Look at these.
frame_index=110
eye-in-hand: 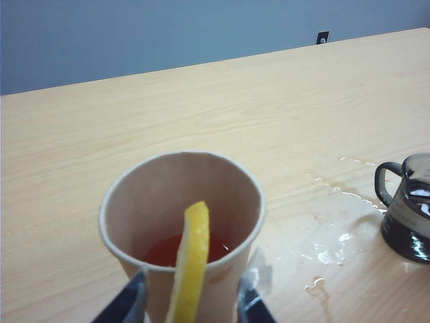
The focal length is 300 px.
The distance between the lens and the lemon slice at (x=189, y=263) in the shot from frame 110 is 9cm.
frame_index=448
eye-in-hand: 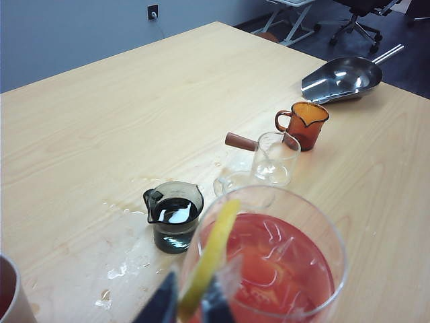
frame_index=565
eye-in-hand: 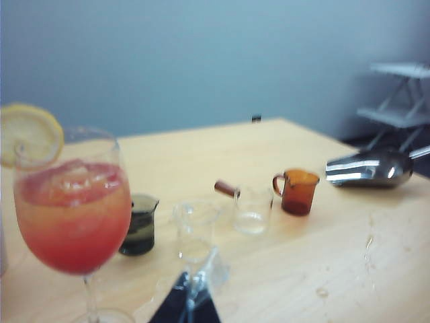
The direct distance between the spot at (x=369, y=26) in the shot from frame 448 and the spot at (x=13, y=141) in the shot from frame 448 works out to 390cm.
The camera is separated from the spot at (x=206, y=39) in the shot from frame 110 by 164cm.
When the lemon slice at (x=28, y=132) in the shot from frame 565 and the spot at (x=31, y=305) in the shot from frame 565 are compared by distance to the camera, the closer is the lemon slice at (x=28, y=132) in the shot from frame 565.
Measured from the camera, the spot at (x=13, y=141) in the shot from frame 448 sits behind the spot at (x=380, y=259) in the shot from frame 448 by 9cm.
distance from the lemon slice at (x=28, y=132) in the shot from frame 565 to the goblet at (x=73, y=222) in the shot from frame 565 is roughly 7cm
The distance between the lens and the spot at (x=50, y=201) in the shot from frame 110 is 27cm.
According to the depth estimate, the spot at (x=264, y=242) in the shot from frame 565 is 44cm from the camera.
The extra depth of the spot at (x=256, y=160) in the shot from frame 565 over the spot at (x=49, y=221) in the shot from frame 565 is 53cm.
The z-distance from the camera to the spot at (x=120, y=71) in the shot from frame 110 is 134cm.
